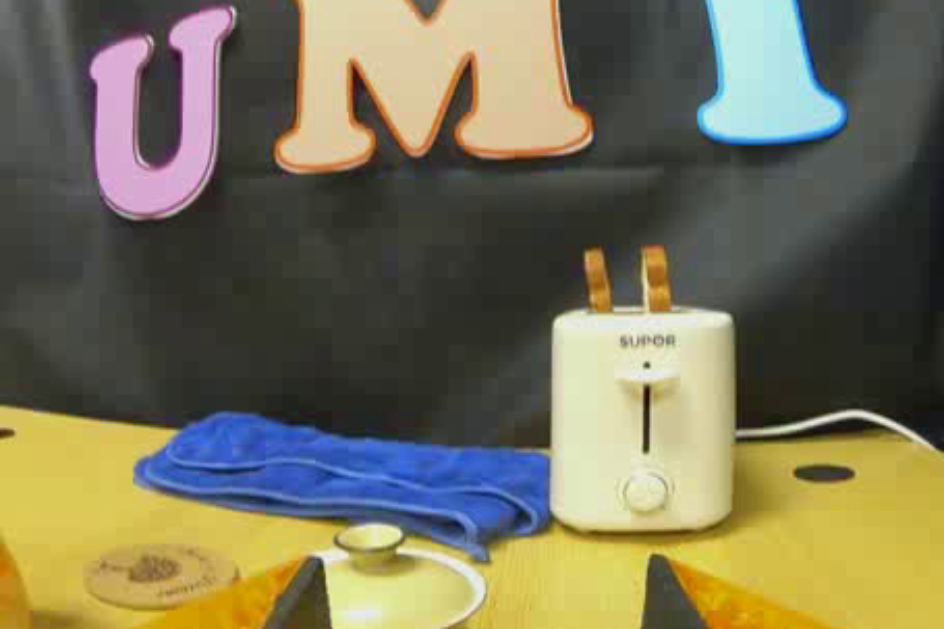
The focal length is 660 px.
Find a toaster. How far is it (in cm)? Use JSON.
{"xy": [640, 418], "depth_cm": 44.6}
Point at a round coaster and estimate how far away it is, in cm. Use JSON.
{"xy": [160, 573], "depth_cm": 33.9}
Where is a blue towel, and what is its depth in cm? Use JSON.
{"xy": [343, 476], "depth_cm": 51.6}
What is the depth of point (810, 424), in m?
0.693
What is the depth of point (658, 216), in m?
0.759
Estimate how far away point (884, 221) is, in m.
0.656
